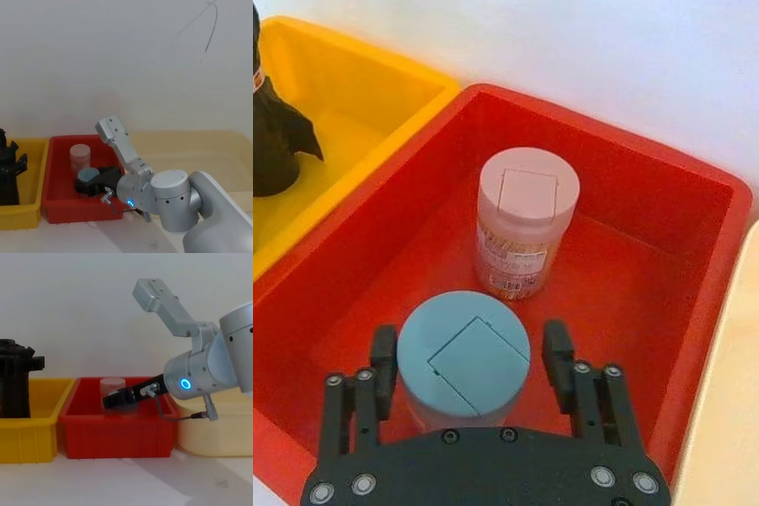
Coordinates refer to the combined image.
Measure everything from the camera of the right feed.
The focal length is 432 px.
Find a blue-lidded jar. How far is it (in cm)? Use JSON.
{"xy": [461, 363], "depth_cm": 15.3}
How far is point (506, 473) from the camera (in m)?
0.09
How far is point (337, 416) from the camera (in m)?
0.12
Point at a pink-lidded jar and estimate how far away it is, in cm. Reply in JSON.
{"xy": [529, 217], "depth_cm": 20.1}
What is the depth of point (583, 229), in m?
0.30
